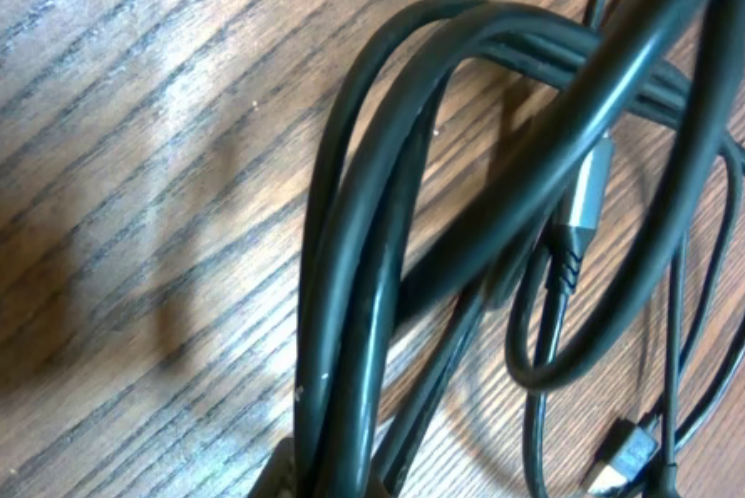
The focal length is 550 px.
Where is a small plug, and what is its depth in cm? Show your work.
Pixel: (626, 448)
Edge pixels: (600, 497), (639, 427)
Span in the image = √((639 - 600)² + (497 - 427)²) = 80 px
True span ≈ 3.1 cm
Distance = focal length × true span / span in the image = 550 × 3.1 / 80 = 21.3 cm
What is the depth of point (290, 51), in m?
0.109
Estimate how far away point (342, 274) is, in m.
0.068
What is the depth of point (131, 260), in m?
0.103
